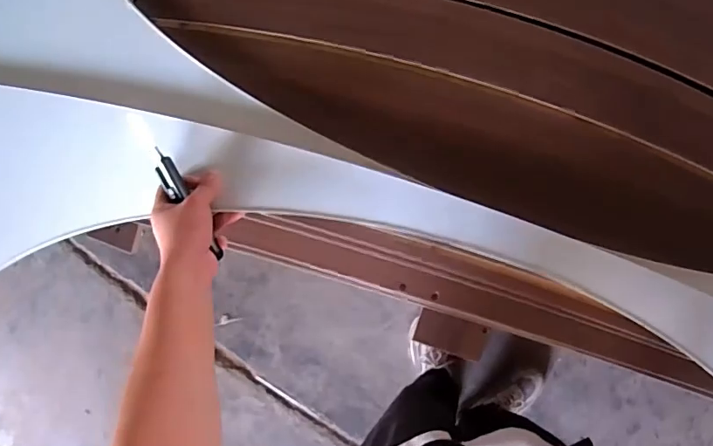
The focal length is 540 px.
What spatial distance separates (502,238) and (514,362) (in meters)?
1.049

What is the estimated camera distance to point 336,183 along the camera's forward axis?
0.601 m

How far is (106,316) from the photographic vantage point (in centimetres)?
157.8

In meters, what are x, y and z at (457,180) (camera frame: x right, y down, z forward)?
(0.109, -0.048, 0.577)

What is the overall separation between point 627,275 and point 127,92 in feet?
2.114

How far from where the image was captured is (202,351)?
0.490 m

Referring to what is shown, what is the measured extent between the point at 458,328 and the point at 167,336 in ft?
1.450

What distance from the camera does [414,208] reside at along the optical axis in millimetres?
589

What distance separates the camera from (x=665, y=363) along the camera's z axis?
582 mm

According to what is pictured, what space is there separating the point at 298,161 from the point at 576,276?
1.107ft

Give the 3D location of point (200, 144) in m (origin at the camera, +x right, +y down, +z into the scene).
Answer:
(-0.183, -0.097, 0.615)

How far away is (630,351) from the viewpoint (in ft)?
1.958

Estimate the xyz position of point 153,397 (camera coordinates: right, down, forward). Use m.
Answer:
(-0.177, 0.144, 0.421)

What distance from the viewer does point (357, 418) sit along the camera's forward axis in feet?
4.810

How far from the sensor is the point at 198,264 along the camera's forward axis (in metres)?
0.547

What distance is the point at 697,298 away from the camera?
0.524 metres

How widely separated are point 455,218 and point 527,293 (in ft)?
0.446

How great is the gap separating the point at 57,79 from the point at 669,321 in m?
0.858
